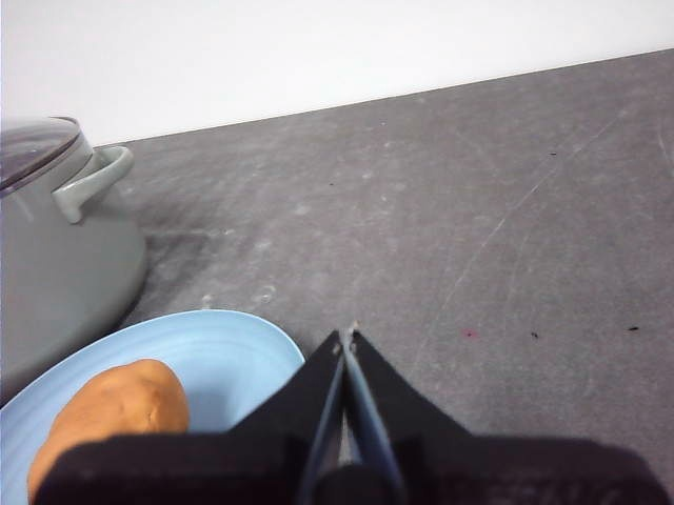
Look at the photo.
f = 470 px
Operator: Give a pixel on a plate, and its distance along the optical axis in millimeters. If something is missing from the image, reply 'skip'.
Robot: (226, 363), 311mm
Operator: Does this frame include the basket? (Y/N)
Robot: N
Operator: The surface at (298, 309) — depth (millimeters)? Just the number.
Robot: 348
